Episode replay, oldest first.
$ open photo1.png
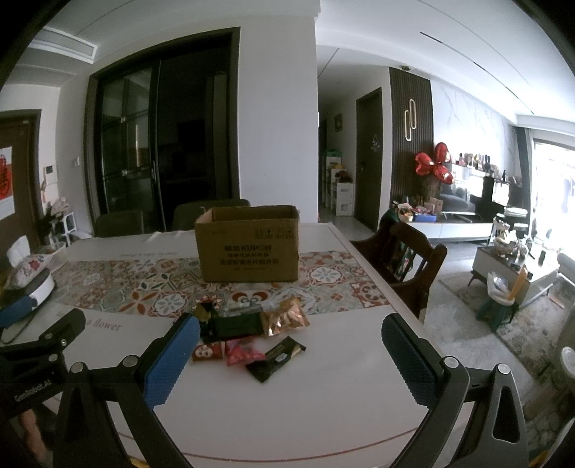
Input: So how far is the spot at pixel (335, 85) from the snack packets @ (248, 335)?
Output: Approx. 398.1 centimeters
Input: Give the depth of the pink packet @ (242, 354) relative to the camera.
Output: Approx. 28.6 centimeters
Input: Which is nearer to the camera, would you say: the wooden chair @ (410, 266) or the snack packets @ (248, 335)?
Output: The snack packets
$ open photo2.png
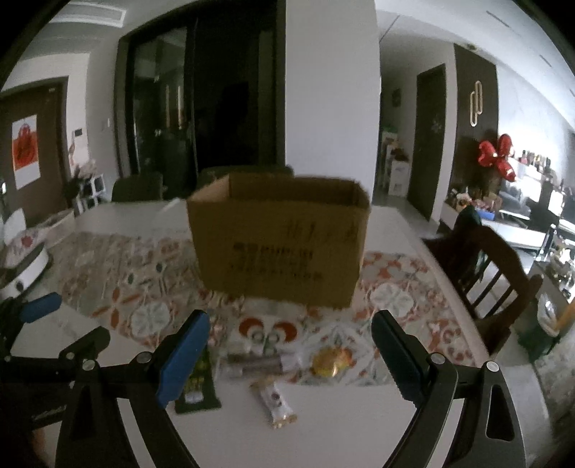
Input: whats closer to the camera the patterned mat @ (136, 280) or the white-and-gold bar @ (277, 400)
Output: The white-and-gold bar
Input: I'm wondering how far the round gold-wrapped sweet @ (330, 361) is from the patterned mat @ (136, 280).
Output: Approx. 36.9 centimeters
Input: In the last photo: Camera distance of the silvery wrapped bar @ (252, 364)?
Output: Approx. 21.3 centimeters
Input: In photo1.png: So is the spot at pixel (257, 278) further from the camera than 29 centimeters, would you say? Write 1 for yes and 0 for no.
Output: 1
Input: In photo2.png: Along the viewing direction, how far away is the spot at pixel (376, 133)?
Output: Approx. 120.4 centimeters
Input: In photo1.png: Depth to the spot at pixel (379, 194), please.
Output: Approx. 282.4 centimeters
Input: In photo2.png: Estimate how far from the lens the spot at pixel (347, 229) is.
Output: Approx. 23.9 centimeters
